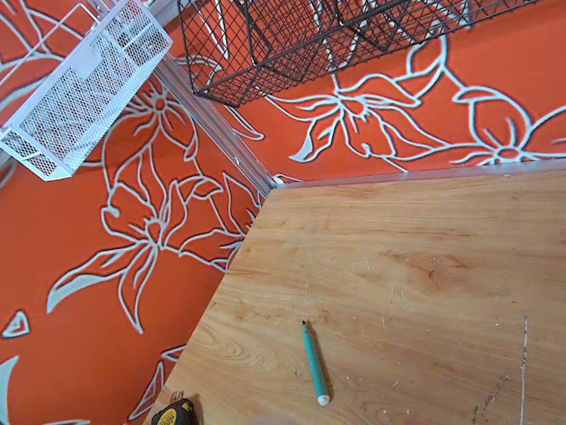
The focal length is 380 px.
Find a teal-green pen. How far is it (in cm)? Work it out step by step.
Location: (309, 338)
Edges: (304, 321), (325, 405)
Size in pixels = √((325 − 304)² + (405 − 321)²) = 87 px
Actual size ≈ 11.9 cm
Distance from the camera = focal length × actual size / size in pixels = 380 × 11.9 / 87 = 52.0 cm
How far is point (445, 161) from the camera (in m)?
0.595
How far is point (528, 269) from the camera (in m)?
0.424
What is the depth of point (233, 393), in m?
0.591
